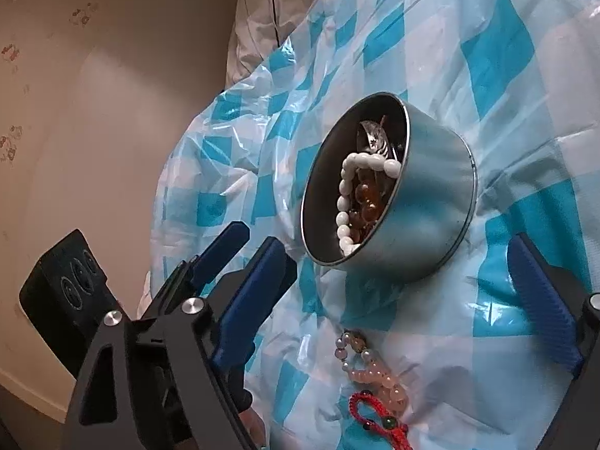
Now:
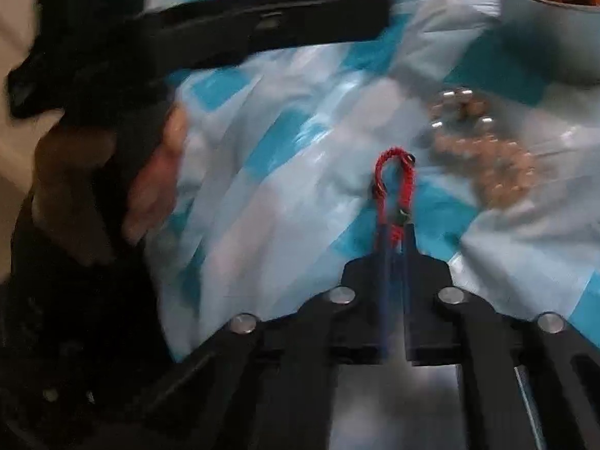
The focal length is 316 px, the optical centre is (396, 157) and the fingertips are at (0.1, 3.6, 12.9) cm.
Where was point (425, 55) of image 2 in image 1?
[328, 297]
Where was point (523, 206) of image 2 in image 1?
[409, 413]
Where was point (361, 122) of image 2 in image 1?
[323, 362]
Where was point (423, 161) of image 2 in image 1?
[354, 388]
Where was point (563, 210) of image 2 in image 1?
[434, 410]
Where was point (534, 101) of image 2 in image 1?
[389, 322]
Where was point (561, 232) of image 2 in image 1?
[440, 425]
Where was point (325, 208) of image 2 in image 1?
[323, 433]
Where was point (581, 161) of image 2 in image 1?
[424, 372]
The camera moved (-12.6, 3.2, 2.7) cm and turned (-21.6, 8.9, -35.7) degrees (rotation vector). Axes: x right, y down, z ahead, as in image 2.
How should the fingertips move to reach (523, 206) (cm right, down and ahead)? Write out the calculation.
Match in image 1: (409, 413)
Lens distortion: too large to triangulate
Depth ≈ 12.2 cm
Right of the camera ≈ 5.3 cm
Down from the camera ≈ 2.0 cm
Offset = (right, down, depth) - fingertips = (5.3, 2.0, 12.2) - (0.1, 3.6, 12.9) = (5.2, -1.6, -0.7) cm
Between the fingers? no
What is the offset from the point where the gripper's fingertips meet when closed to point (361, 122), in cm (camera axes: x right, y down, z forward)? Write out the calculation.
Match in image 1: (323, 362)
Lens distortion: too large to triangulate
Depth ≈ 19.4 cm
Right of the camera = (x - centre x) * depth / focal length = (361 - 396) * 19.4 / 316 = -2.1 cm
Down from the camera = (y - centre y) * depth / focal length = (122 - 157) * 19.4 / 316 = -2.1 cm
Offset = (right, down, depth) - fingertips = (-2.1, -2.1, 19.4) - (0.1, 3.6, 12.9) = (-2.2, -5.7, 6.5) cm
Between the fingers? no
